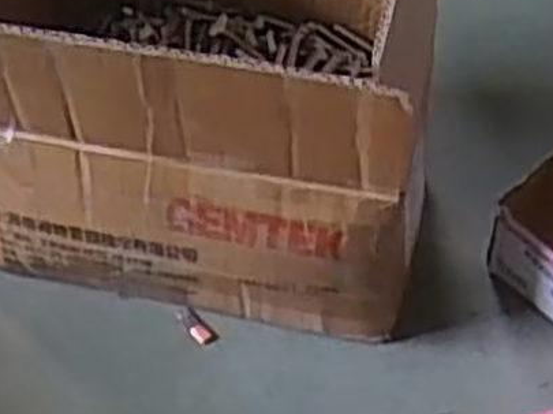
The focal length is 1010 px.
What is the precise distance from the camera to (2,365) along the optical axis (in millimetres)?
779

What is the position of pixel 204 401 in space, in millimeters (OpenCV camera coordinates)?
(-54, 143, 762)

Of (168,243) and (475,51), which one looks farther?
(475,51)

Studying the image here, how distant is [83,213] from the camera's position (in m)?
0.729

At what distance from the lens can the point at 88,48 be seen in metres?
0.591

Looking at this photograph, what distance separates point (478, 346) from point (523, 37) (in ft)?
1.217

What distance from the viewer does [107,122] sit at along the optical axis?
652 mm

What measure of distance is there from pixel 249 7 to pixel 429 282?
0.272 metres

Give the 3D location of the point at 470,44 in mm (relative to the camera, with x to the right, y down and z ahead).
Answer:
(193, -162, 993)

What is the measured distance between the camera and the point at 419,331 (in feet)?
2.630

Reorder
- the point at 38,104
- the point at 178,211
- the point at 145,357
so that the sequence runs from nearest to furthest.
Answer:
the point at 38,104, the point at 178,211, the point at 145,357

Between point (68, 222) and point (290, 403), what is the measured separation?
8.28 inches

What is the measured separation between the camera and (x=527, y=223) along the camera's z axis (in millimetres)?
786

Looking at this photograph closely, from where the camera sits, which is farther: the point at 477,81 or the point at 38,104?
the point at 477,81

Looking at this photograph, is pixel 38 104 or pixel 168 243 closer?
pixel 38 104

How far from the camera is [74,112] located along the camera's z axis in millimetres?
650

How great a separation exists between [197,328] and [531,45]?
0.464 meters

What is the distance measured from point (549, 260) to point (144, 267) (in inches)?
11.86

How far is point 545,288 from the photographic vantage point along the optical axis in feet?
2.528

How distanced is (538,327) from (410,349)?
0.102m

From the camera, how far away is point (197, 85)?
604mm

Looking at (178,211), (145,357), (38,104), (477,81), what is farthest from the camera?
(477,81)

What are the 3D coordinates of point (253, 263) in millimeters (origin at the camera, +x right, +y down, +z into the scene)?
(-17, 40, 727)
